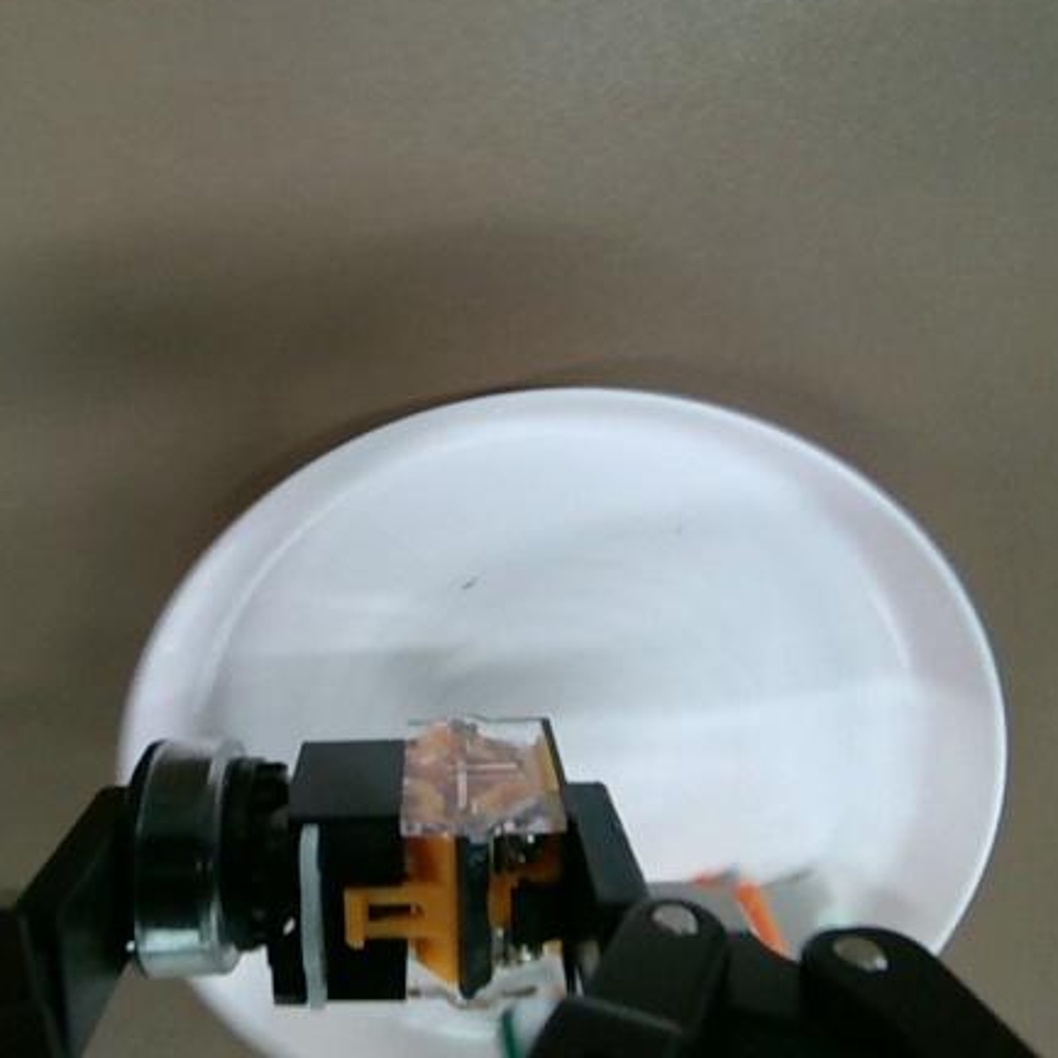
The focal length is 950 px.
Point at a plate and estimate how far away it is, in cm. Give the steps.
Location: (660, 575)
Opposite edges: (216, 545), (1002, 722)
Apparent size = √((1002 - 216)² + (722 - 545)²) = 806 px
Physical size ≈ 16.4 cm
Distance from the camera = focal length · physical size / apparent size = 950 · 16.4 / 806 = 19.3 cm
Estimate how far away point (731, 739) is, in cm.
21.3
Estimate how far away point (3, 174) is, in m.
0.184
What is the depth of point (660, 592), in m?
0.202
